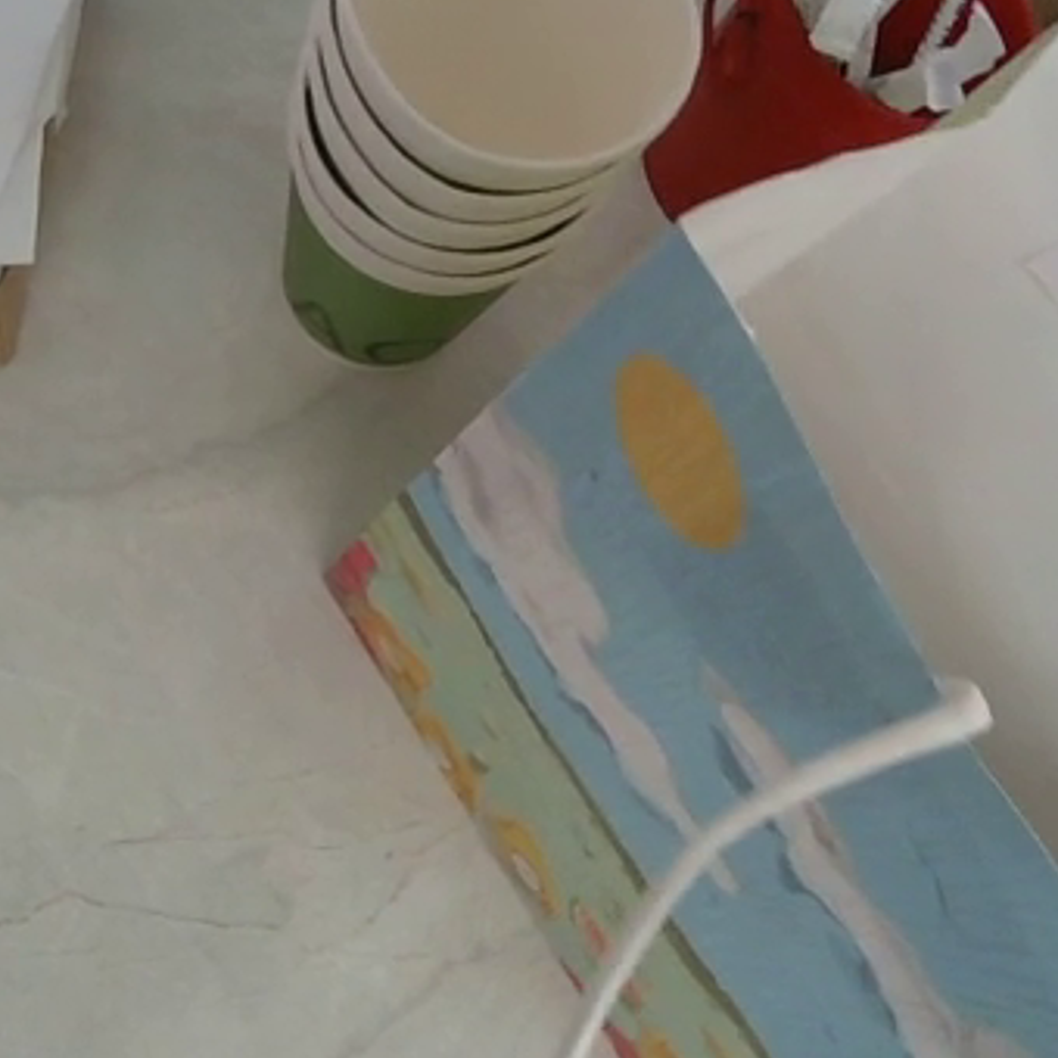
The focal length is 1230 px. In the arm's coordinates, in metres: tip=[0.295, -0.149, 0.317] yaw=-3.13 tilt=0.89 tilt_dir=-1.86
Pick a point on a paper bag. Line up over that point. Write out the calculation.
Paper bag: at (620, 611)
Going straight down, the gripper lands at: (183, 880)
Gap right in the picture ≈ 0.052 m
Gap up in the picture ≈ 0.042 m
Picture right, in the arm's axes = (cos(yaw), sin(yaw)) = (cos(-3.13), sin(-3.13)) = (-1.000, -0.012)
Picture up, in the arm's axes = (-sin(yaw), cos(yaw)) = (0.012, -1.000)
Move = gap right * picture right + gap up * picture up = 0.052 * (-1.000, -0.012) + 0.042 * (0.012, -1.000) = (-0.051, -0.043) m
New position = tip + move = (0.295, -0.149) + (-0.051, -0.043) = (0.244, -0.192) m
Length of the move = sqrt((-0.051)^2 + (-0.043)^2) = 0.067 m
Lined up before moving (within 0.02 m)? 0.067 >= 0.02, so no
